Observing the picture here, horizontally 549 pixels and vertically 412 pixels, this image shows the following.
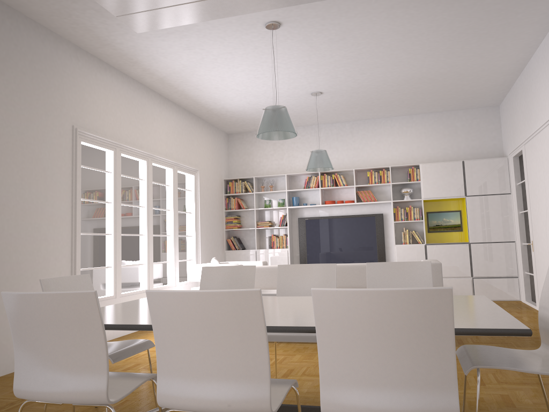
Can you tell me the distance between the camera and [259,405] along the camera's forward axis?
1766 millimetres

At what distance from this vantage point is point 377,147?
30.6 ft

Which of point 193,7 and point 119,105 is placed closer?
point 193,7

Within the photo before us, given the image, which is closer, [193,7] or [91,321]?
[91,321]

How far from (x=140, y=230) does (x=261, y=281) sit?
2.27 meters

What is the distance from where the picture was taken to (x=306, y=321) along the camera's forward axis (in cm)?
223

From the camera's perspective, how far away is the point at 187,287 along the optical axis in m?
7.94

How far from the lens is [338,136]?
9.57 metres

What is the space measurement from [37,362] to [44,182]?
334cm

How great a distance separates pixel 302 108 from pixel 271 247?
280cm

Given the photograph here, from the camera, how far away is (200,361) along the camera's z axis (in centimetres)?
183

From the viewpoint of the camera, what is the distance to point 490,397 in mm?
3246

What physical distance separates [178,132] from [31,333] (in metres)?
6.21

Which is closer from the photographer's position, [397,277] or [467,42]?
[397,277]

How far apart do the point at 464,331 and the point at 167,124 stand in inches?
253

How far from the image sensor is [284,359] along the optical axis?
14.8ft

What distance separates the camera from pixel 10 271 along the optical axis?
4.45m

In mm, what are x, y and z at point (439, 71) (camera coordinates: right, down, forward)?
(2387, -1800, 6883)

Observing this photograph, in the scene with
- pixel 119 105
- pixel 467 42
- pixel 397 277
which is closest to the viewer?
pixel 397 277

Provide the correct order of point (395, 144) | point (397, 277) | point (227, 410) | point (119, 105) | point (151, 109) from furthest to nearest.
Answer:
1. point (395, 144)
2. point (151, 109)
3. point (119, 105)
4. point (397, 277)
5. point (227, 410)

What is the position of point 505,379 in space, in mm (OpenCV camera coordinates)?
(1777, 1405, 3651)

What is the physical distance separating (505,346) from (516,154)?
404 cm

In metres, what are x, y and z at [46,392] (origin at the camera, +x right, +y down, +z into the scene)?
(-0.96, 0.82, 1.99)
